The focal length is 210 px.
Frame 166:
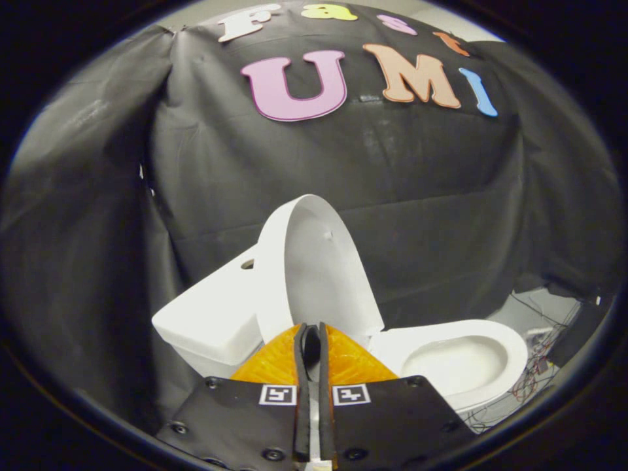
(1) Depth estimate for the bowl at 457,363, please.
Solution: 34.7 cm.
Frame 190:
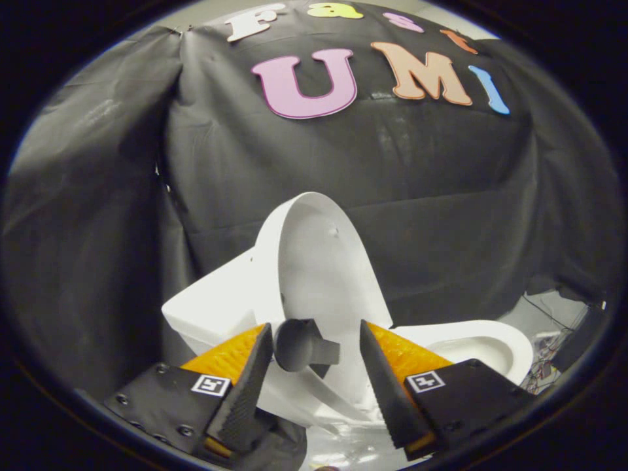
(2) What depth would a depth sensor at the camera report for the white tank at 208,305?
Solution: 18.4 cm.
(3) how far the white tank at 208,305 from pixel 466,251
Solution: 82.1 cm.
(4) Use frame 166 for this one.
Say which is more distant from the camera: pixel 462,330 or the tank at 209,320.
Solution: Pixel 462,330.
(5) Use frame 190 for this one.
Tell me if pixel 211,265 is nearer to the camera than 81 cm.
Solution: Yep.
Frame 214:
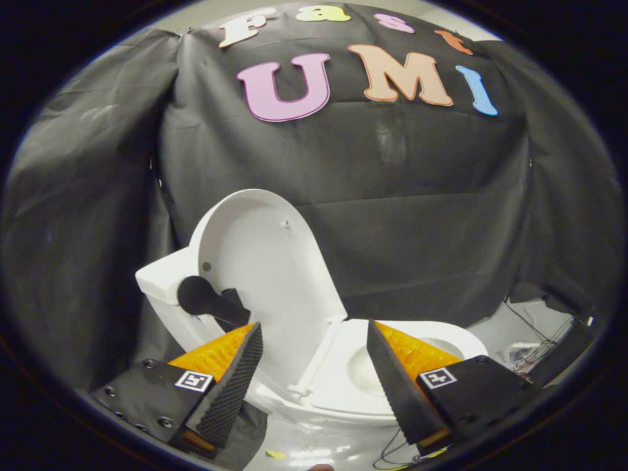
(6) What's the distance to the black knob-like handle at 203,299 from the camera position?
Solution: 18.7 cm.
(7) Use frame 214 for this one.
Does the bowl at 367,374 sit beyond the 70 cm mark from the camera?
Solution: Nope.
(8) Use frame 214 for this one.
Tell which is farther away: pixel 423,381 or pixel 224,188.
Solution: Pixel 224,188.
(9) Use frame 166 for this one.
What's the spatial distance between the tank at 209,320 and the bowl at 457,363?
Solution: 56.2 cm.
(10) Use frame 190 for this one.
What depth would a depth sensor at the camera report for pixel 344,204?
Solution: 60.5 cm.
